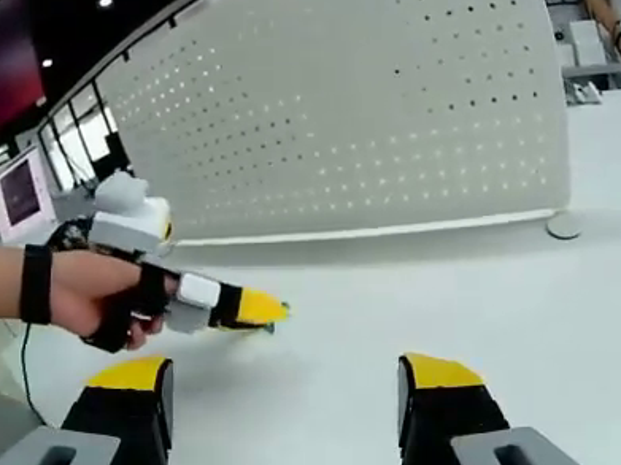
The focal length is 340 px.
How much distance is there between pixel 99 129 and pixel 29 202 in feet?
16.04

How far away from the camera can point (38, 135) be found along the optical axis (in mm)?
4425

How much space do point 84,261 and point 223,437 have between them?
180 mm

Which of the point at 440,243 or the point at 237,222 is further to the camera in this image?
the point at 237,222

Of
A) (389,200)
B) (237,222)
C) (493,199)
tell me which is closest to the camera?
(493,199)

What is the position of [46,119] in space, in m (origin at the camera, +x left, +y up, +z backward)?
(4.753, 1.952, -4.434)

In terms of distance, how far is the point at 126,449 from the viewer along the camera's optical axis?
53mm

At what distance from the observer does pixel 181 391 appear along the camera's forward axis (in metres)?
0.29

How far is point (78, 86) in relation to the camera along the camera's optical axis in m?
4.20

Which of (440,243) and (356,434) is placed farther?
(440,243)

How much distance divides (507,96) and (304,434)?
0.38m

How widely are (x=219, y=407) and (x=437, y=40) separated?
0.42 metres

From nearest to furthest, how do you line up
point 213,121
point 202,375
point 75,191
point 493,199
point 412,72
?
point 202,375, point 412,72, point 493,199, point 213,121, point 75,191

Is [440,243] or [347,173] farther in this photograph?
[347,173]

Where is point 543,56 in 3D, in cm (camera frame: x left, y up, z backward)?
(-25.9, 18.1, -26.1)

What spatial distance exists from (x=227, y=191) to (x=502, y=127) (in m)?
0.41

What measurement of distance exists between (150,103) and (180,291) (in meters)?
0.41

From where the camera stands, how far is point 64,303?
202 millimetres

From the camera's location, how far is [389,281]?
0.36 metres

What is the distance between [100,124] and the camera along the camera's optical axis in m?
4.48

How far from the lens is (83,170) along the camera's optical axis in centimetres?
467.5

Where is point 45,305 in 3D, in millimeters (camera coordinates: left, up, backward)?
(192, -59, -186)

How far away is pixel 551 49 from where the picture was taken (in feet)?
0.83
